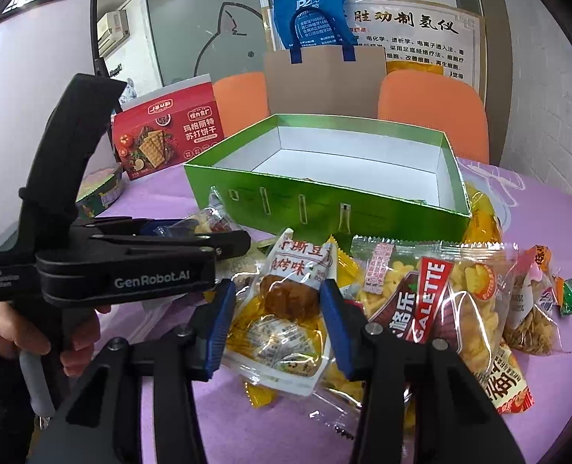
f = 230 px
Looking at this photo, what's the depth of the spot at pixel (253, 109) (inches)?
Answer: 32.1 inches
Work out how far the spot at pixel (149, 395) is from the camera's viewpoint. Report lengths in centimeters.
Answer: 11.5 centimeters
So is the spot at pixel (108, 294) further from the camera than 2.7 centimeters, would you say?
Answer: yep
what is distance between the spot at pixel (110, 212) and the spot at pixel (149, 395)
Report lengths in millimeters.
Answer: 335 millimeters
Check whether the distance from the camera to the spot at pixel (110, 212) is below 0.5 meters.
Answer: yep
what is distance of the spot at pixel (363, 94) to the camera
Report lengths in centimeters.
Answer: 63.5 centimeters
